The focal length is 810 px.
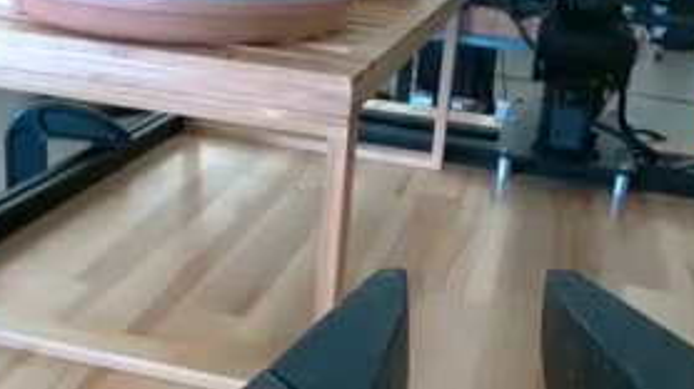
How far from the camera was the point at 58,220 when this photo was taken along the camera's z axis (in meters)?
0.593

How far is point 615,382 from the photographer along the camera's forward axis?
77mm

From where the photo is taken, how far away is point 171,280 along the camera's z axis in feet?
1.700

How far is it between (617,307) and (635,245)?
0.552 metres

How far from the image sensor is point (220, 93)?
1.176 feet

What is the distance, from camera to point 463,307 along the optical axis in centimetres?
50.6

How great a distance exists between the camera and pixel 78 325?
46.3 centimetres

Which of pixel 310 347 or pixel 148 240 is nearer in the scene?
pixel 310 347

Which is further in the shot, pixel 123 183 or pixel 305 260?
pixel 123 183

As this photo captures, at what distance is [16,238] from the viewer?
22.16 inches

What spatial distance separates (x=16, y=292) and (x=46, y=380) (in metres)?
0.098

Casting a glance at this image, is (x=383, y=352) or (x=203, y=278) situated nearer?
(x=383, y=352)

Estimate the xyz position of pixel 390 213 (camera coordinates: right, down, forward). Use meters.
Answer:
(0.036, 0.014, 0.639)

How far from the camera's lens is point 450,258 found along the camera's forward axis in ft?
1.875

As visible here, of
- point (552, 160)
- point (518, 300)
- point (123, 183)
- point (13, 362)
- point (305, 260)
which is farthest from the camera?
point (552, 160)

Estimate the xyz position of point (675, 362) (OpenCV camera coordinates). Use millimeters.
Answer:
(31, 16, 75)

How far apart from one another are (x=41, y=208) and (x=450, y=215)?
0.304 metres

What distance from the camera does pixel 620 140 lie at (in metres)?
0.759

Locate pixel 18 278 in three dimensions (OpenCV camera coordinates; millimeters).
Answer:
(-199, 50, 511)

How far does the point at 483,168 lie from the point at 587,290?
66.8cm

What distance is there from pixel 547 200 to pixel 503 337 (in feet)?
0.799

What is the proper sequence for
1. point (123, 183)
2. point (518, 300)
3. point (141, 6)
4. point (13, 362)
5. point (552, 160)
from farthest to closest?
1. point (552, 160)
2. point (123, 183)
3. point (518, 300)
4. point (13, 362)
5. point (141, 6)

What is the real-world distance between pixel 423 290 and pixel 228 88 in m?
0.224
